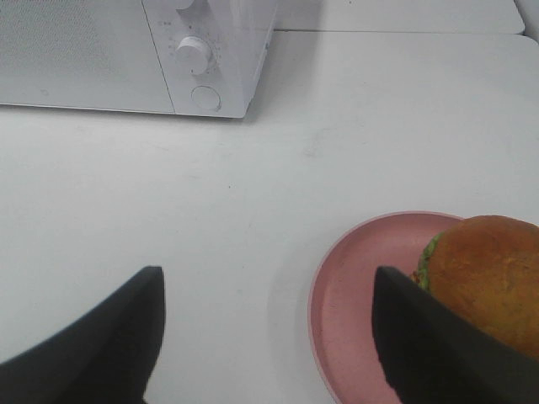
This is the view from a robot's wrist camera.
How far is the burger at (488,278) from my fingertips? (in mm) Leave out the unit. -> 216
